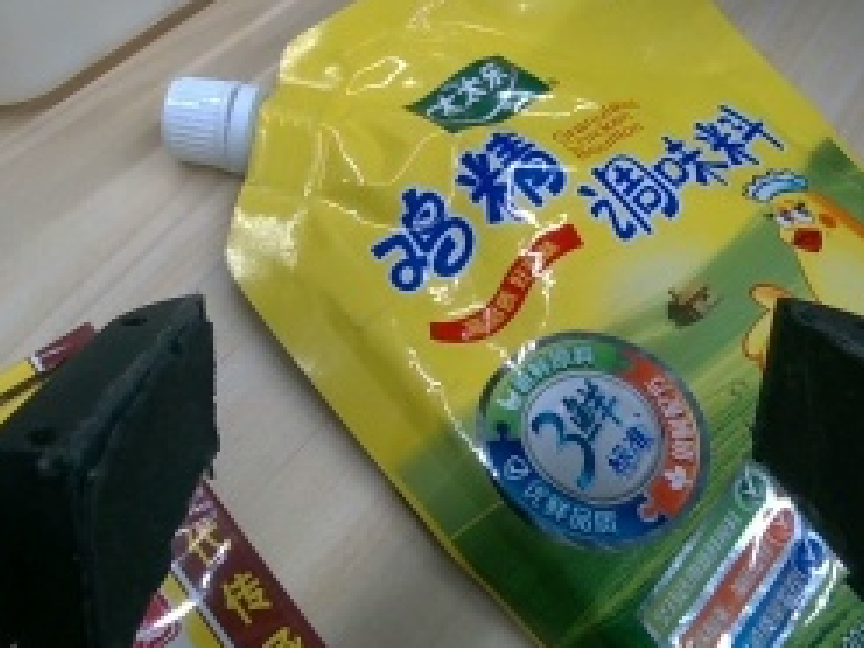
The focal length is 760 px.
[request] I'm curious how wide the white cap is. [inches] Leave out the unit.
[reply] 0.8
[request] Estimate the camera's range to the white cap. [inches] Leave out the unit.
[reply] 6.8
